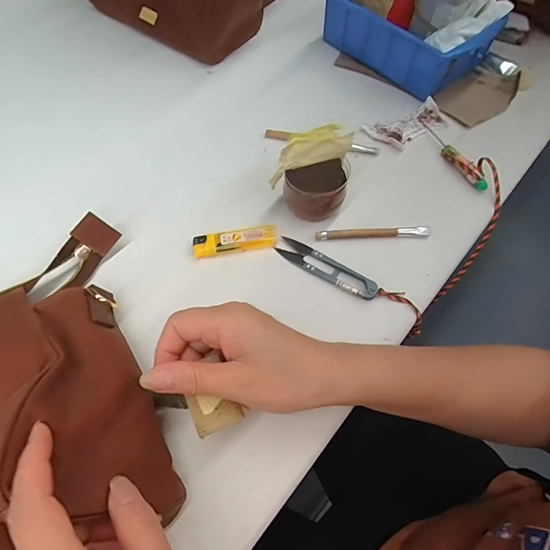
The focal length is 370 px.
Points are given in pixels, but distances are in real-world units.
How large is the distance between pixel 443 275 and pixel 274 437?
0.222 metres

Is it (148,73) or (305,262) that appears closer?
(305,262)

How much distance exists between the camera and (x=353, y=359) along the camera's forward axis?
244mm

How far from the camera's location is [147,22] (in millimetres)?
524

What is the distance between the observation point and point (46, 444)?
198 mm

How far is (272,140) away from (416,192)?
172mm

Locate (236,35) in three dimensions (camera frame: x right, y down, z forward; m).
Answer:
(-0.052, -0.322, 0.503)

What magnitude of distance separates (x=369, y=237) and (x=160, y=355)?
0.221 meters

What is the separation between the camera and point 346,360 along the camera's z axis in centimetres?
24.0

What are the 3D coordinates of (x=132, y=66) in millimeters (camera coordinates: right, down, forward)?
(-207, -303, 541)

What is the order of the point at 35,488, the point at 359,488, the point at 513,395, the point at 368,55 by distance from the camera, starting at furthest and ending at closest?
the point at 368,55 > the point at 359,488 > the point at 513,395 > the point at 35,488

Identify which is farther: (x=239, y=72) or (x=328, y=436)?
(x=239, y=72)

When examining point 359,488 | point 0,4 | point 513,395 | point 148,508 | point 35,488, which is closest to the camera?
point 35,488

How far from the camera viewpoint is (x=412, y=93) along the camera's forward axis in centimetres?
47.9

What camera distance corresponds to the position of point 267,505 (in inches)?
10.35

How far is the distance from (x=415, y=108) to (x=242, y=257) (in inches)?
11.86

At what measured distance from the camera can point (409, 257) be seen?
35.4 centimetres

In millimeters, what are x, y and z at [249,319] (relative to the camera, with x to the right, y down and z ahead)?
(-16, 28, 234)

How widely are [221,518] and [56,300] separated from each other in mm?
207

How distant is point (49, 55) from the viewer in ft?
1.879

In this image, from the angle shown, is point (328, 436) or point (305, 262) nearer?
point (328, 436)

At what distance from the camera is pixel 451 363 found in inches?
10.66

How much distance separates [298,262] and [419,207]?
0.153 metres
